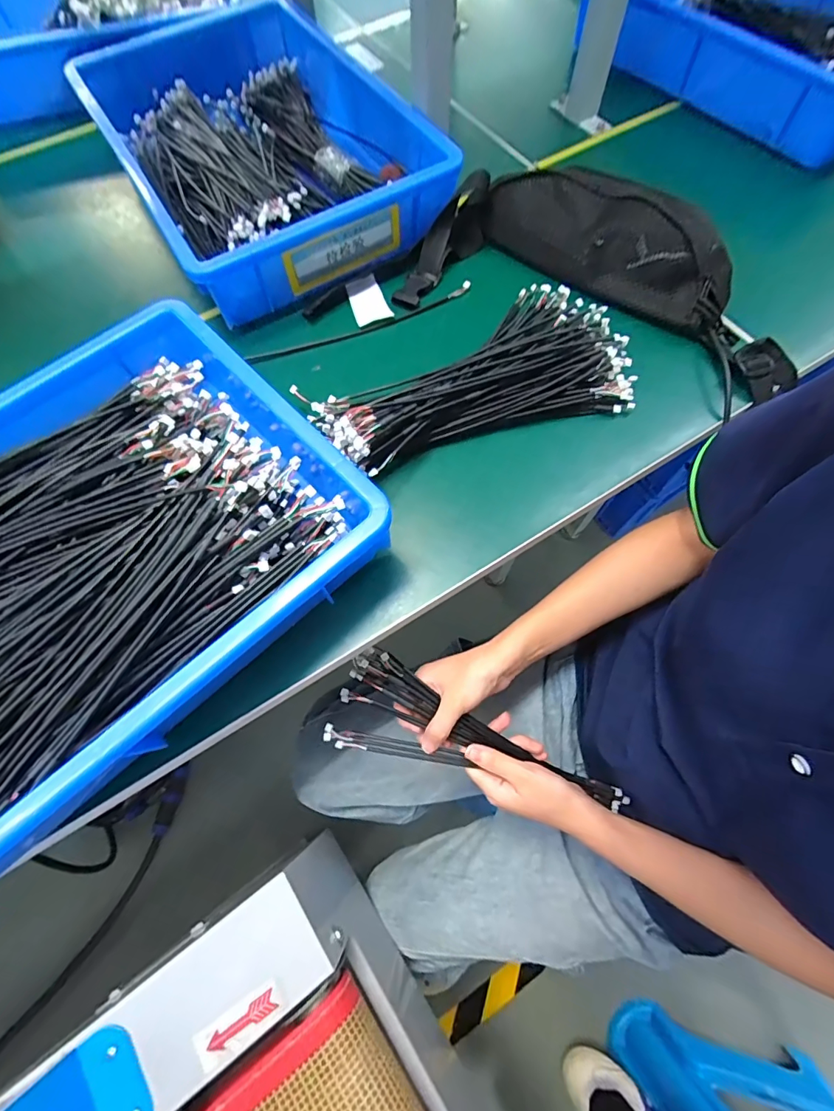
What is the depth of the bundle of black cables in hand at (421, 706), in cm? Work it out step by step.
Edge pixels: (324, 731), (629, 800)
Actual span ~ 28.6 cm
Span in pixels = sqrt((629 - 324)**2 + (800 - 731)**2) = 313 px
Focal length ~ 450 px
Depth = focal length * actual span / span in pixels = 450 * 28.6 / 313 = 41.1 cm
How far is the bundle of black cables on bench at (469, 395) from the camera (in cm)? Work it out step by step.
Edge pixels: (311, 421), (629, 339)
Actual span ~ 29.4 cm
Span in pixels = sqrt((629 - 311)**2 + (421 - 339)**2) = 328 px
Depth = focal length * actual span / span in pixels = 450 * 29.4 / 328 = 40.3 cm
